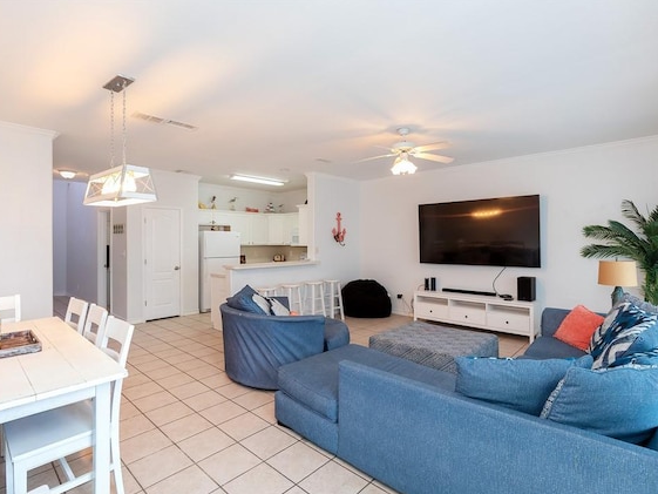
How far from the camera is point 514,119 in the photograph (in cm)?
352

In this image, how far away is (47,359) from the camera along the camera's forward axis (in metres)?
1.79

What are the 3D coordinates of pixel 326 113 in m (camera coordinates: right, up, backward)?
(-0.02, 1.24, -3.25)

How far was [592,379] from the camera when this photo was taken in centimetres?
134

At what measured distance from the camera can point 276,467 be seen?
2106mm

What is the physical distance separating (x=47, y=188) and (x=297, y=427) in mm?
3631

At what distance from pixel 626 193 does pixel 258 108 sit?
4488 mm

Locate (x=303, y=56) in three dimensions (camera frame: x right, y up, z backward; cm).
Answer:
(-17, 124, -229)

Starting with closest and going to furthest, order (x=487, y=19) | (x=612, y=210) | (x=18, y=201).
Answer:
1. (x=487, y=19)
2. (x=18, y=201)
3. (x=612, y=210)

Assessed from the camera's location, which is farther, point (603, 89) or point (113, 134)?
point (113, 134)

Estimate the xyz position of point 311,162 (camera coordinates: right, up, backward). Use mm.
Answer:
(-269, 1266, -5261)

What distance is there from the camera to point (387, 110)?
3214 mm

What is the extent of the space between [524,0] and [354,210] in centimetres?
517

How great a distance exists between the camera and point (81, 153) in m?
4.61

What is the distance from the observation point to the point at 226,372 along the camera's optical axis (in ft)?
11.2

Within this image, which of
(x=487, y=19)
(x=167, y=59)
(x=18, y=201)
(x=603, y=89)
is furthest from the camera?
(x=18, y=201)

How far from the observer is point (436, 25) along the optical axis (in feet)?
6.51

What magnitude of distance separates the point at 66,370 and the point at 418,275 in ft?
17.6

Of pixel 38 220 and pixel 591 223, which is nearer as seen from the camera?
pixel 38 220

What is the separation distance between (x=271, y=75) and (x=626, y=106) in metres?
3.17

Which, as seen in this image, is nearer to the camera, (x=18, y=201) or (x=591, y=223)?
(x=18, y=201)

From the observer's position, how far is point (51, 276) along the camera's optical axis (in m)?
3.74

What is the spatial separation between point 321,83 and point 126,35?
1.30m
